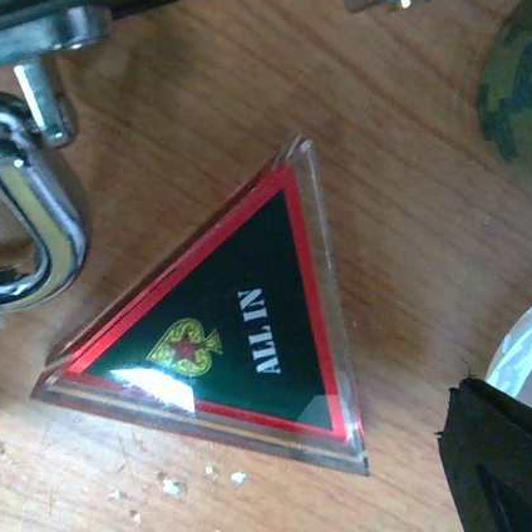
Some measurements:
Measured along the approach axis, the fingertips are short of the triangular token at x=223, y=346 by 0.6 cm.
